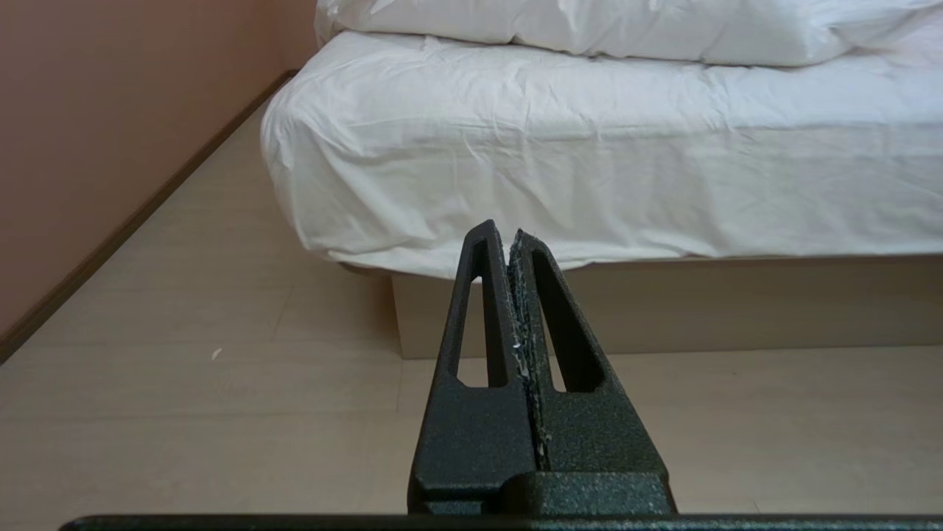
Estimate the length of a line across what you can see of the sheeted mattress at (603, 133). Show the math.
True size ≈ 34.0 cm
Opposite edges: (602, 57), (606, 261)
Apparent size = √((606 − 602)² + (261 − 57)²) = 204 px
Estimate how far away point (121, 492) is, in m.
0.787
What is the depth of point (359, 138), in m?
0.696
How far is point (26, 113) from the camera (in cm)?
108.7
